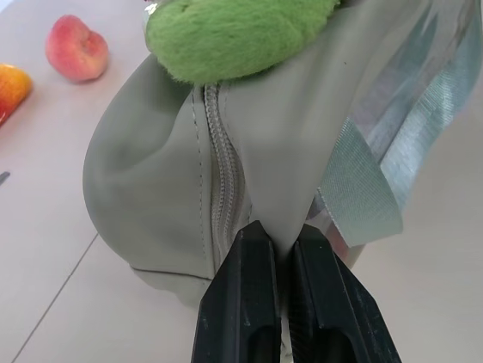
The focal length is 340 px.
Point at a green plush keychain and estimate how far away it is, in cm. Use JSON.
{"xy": [206, 40], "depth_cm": 7.6}
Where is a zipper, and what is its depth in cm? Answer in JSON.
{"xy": [228, 174], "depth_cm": 9.7}
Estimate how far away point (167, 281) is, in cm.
15.5
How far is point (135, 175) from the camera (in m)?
0.102
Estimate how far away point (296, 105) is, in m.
0.082
